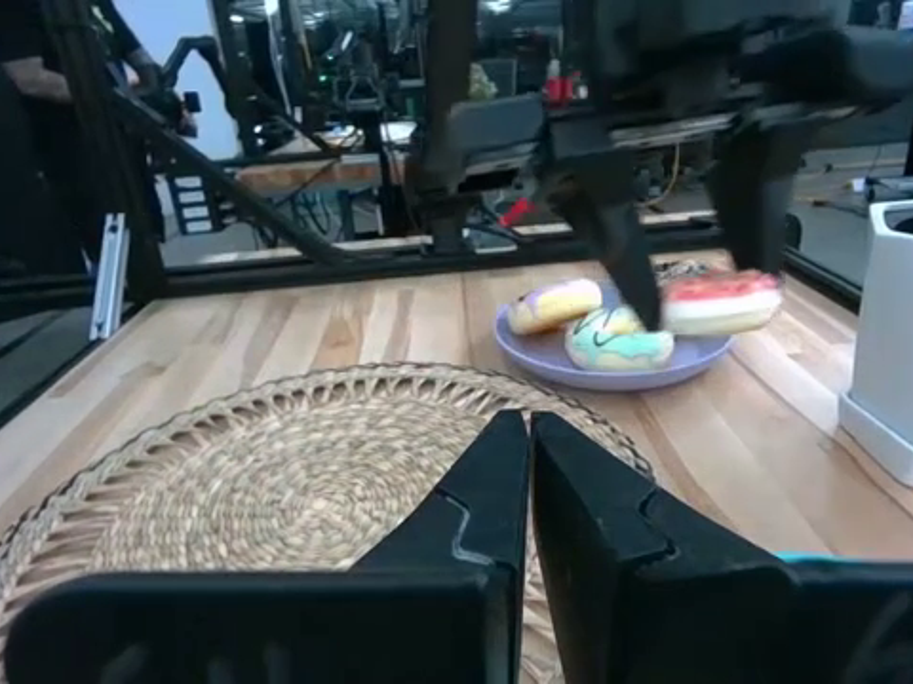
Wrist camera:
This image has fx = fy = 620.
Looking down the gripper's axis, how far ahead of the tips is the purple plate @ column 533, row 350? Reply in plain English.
In the pointing direction, the distance still to close between the jaws and the purple plate @ column 533, row 350 is 38.2 centimetres.

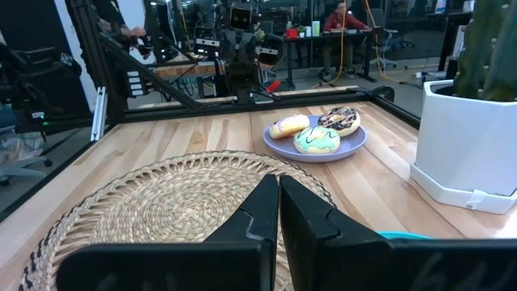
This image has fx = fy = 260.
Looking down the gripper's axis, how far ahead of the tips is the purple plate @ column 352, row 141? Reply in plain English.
In the pointing direction, the distance still to close between the jaws and the purple plate @ column 352, row 141 is 37.2 centimetres.

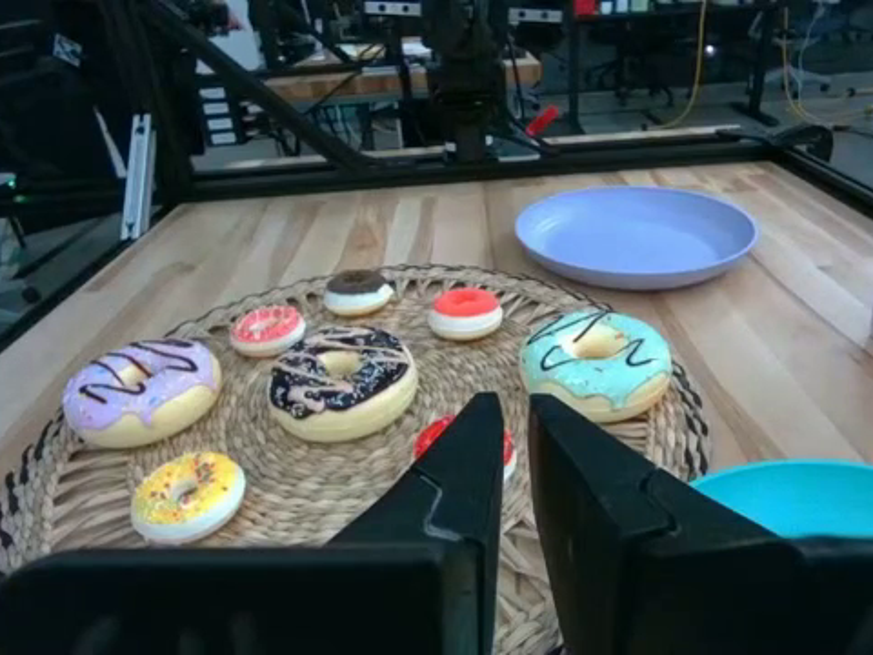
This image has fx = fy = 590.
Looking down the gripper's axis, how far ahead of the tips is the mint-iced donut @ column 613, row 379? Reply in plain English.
In the pointing direction, the distance still to close between the jaws and the mint-iced donut @ column 613, row 379 is 17.6 centimetres.

